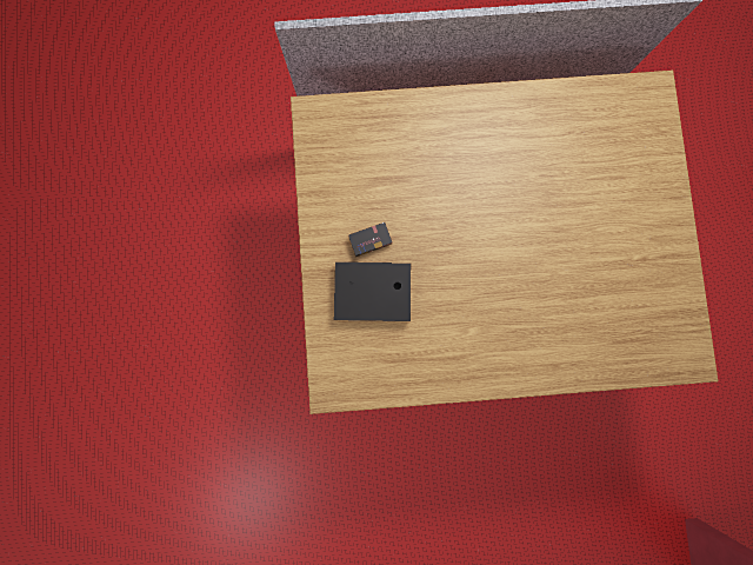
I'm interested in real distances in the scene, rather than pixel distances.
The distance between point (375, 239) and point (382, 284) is 11.5 centimeters.
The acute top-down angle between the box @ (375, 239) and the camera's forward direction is 65°.
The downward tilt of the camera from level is 84°.
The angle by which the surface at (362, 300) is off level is 0°.
